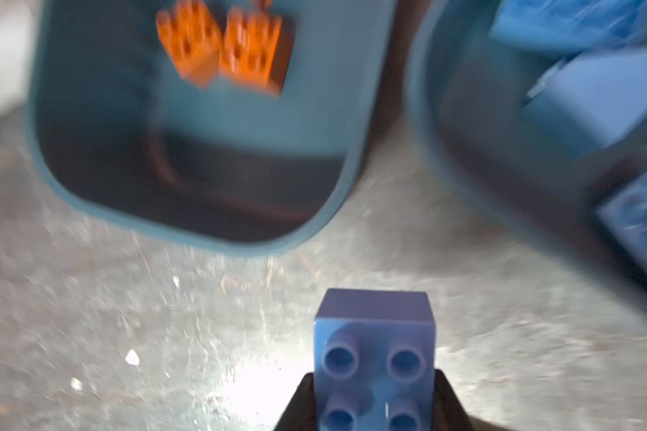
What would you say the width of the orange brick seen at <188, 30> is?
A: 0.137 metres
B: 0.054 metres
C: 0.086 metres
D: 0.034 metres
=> D
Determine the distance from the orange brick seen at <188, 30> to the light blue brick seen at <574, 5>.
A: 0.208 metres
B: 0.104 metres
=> A
